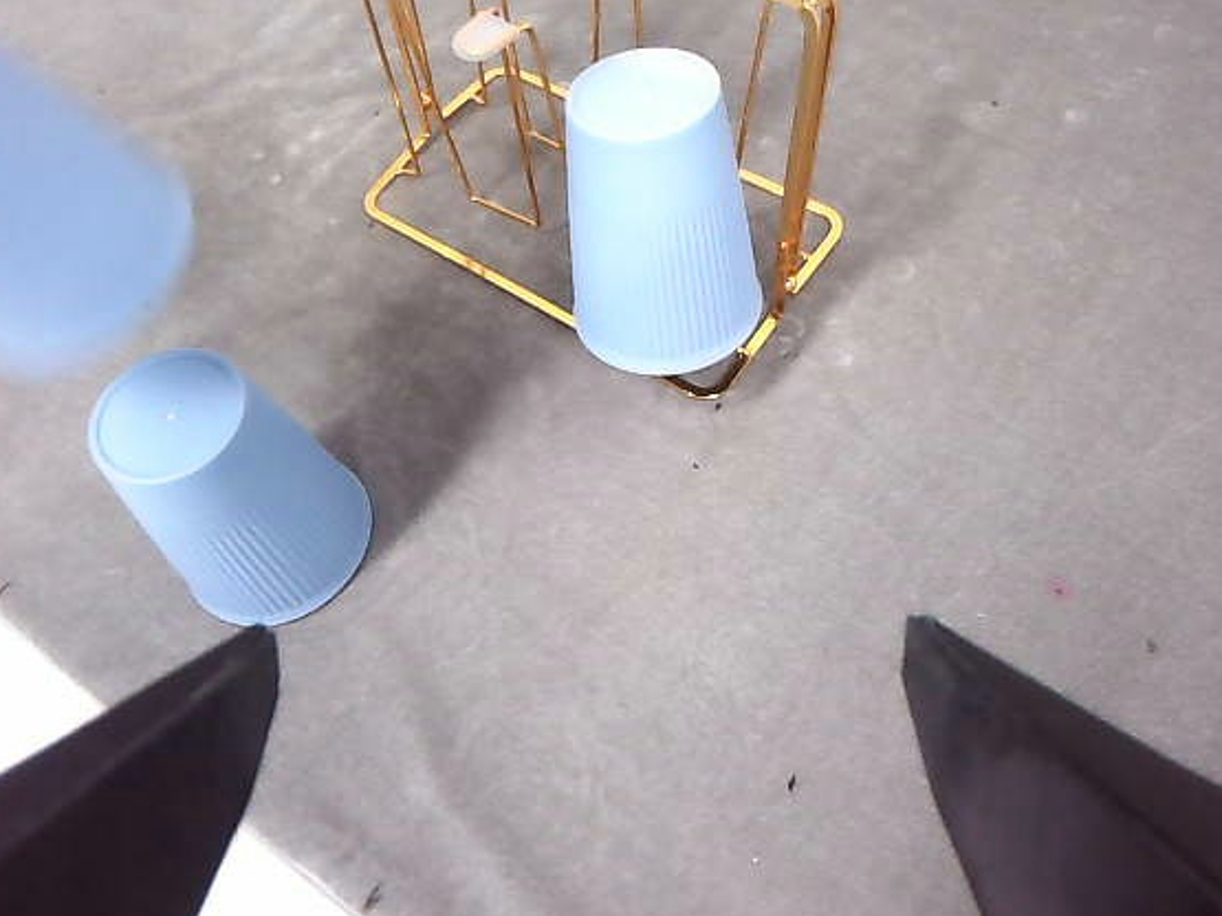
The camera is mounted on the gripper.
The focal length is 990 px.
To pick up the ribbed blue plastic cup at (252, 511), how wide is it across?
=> 6.9 centimetres.
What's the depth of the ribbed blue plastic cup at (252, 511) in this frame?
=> 36.6 centimetres.
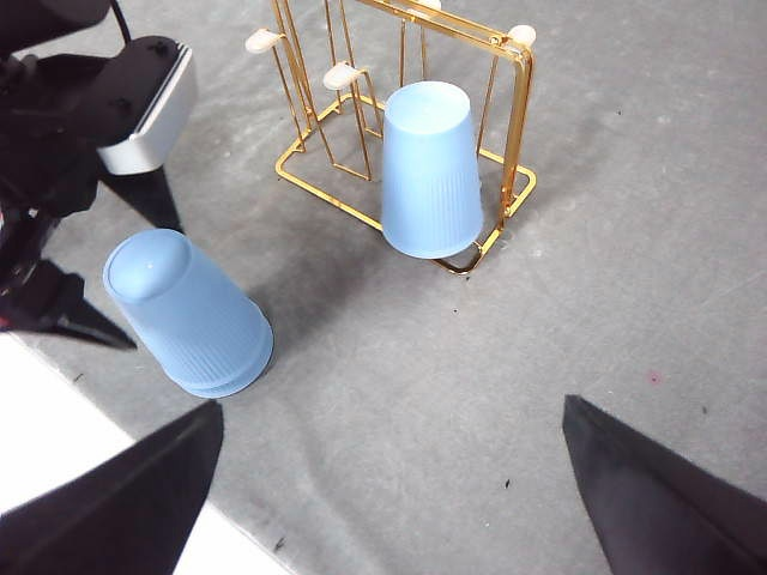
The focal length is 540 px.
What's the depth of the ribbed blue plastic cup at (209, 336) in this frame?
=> 36.4 centimetres.
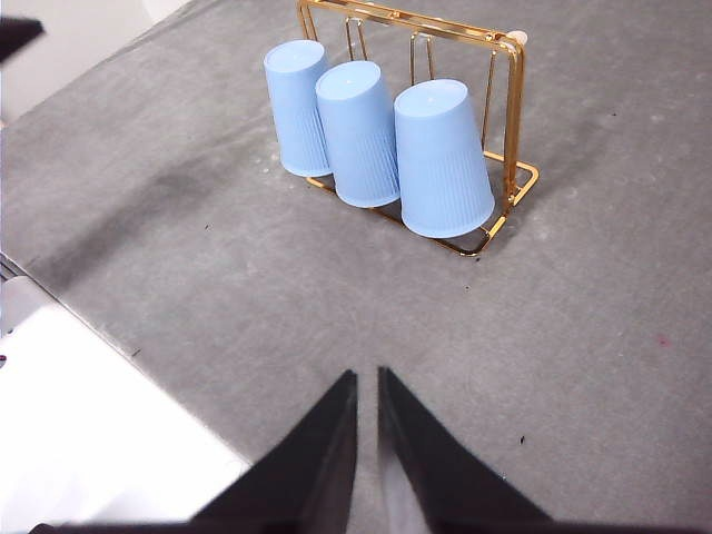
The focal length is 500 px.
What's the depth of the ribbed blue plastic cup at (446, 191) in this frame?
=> 39.5 centimetres.
